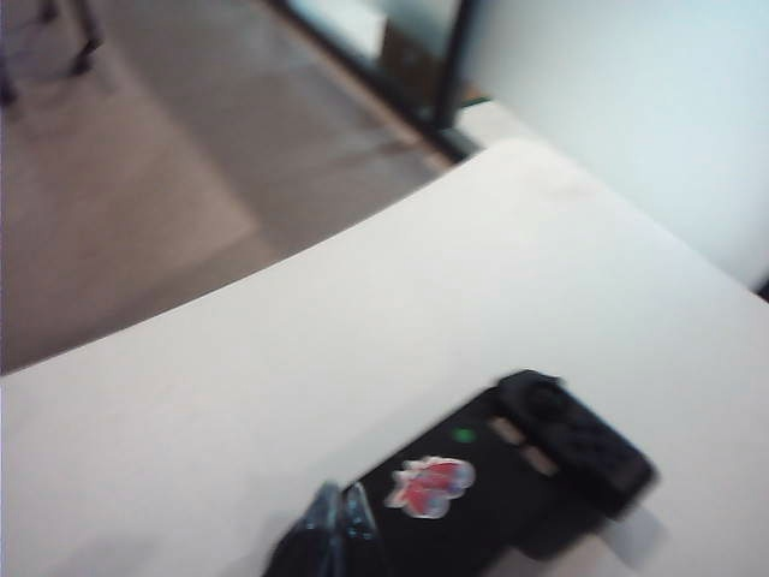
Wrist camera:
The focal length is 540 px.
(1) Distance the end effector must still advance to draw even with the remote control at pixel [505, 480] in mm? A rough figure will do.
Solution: 163 mm
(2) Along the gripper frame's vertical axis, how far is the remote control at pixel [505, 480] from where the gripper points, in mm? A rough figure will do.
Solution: down by 174 mm
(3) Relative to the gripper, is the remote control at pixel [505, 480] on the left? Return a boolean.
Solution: false
